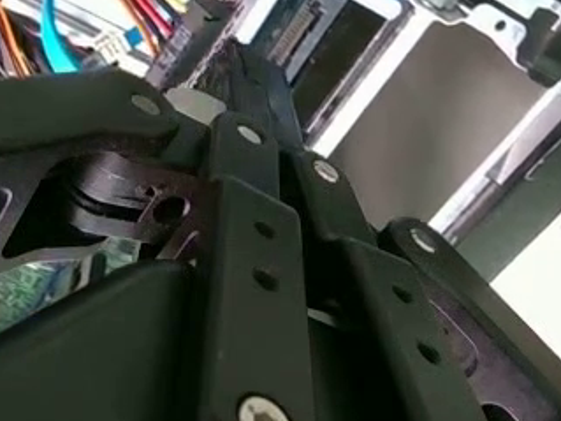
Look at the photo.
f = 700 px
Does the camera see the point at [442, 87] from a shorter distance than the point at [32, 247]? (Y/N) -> N.
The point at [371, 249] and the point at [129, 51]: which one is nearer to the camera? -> point at [371, 249]
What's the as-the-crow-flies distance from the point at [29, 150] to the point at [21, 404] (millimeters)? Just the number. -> 36
